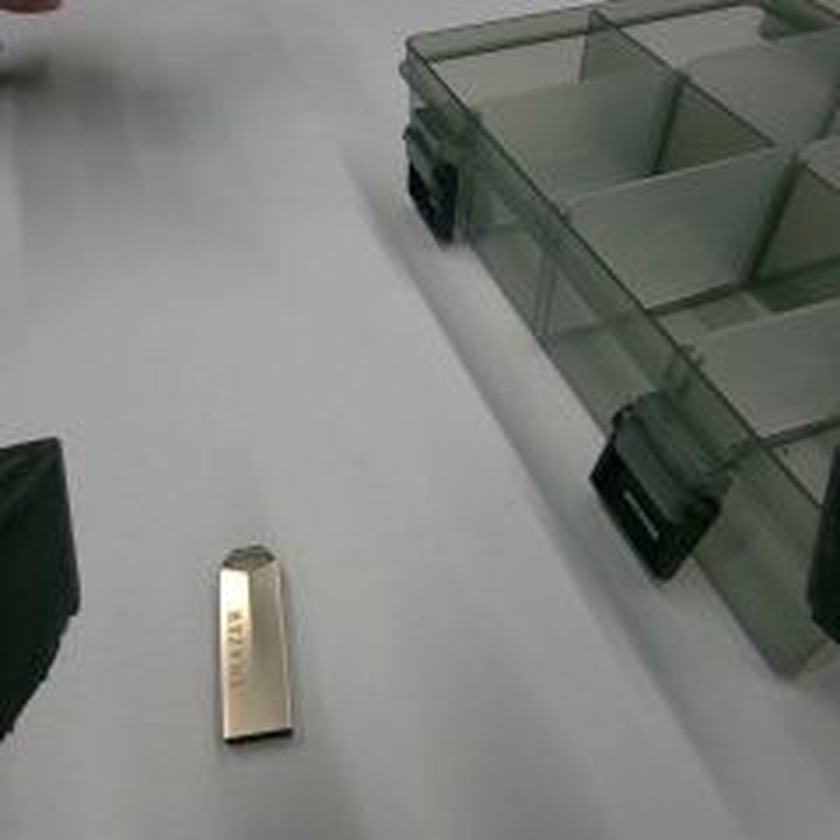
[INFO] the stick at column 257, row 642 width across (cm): 1.3
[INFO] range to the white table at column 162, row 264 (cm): 23.0
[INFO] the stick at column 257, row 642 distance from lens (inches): 5.8
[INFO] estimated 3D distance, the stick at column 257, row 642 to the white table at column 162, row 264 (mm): 129
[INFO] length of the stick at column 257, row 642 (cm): 3.7
